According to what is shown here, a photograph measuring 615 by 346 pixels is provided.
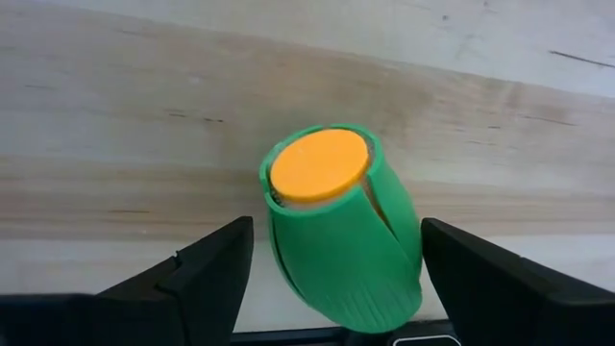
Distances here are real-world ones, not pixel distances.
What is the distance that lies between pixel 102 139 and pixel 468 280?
0.385ft

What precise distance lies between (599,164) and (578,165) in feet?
0.045

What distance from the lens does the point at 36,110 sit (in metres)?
0.092

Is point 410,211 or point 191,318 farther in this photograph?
point 410,211

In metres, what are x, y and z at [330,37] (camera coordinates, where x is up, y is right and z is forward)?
(0.045, 0.006, 0.101)

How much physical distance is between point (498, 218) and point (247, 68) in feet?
0.492

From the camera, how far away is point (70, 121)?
9.6 centimetres

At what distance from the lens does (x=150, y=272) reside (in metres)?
0.066

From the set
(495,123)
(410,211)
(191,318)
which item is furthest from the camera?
(495,123)

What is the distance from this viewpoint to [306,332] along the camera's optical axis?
17.0cm

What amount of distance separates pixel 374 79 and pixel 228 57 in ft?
0.167

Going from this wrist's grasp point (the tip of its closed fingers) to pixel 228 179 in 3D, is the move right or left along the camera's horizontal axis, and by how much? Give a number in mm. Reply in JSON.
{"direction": "left", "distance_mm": 41}

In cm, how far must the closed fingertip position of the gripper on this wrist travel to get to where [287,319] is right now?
8.6

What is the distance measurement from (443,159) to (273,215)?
0.090 meters

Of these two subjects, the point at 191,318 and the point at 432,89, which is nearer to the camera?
the point at 191,318

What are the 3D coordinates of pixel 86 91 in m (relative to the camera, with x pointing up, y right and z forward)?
(0.026, -0.067, 0.093)

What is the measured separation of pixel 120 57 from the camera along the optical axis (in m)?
0.090

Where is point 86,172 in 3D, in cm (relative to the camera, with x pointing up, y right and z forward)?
(0.1, -7.6, 10.5)

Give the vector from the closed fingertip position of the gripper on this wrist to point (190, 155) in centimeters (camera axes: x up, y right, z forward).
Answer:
(2.7, -5.3, 0.1)

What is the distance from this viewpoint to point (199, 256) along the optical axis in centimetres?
7.3

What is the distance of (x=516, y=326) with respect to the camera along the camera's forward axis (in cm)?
6.4

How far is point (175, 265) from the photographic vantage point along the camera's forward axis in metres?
0.068

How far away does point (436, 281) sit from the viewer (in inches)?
3.77

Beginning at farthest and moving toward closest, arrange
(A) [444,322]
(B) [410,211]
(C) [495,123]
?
(A) [444,322] > (C) [495,123] > (B) [410,211]

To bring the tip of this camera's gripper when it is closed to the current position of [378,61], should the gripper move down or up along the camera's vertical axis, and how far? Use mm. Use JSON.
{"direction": "up", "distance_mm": 59}

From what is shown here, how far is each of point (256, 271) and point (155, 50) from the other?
10.0cm
